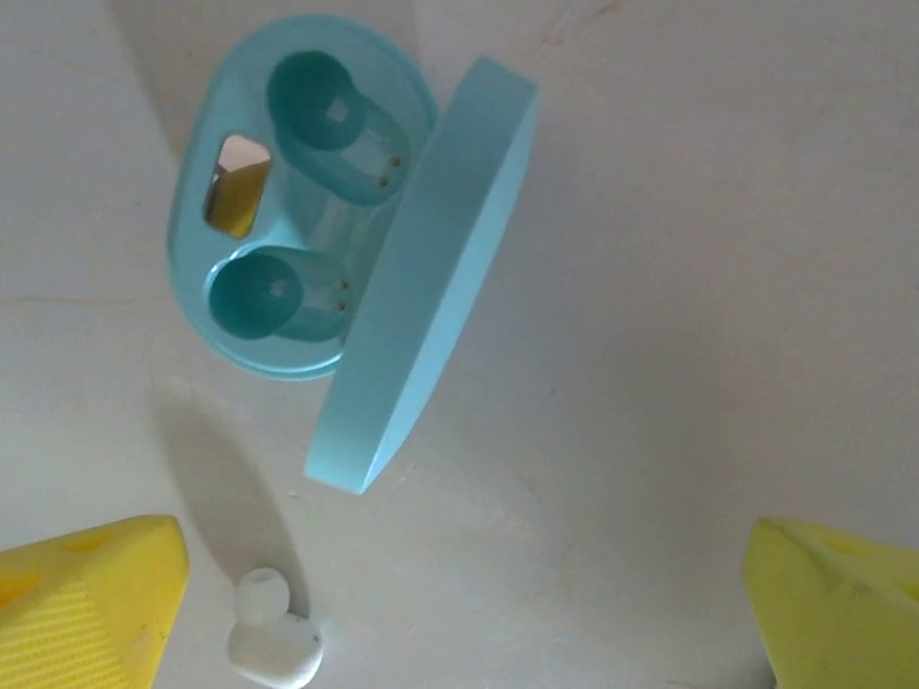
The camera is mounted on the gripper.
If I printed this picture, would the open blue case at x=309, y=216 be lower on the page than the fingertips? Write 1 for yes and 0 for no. 0
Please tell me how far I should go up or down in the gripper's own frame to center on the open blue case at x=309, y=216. 5.2 cm up
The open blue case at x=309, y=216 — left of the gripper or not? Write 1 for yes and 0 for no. 1
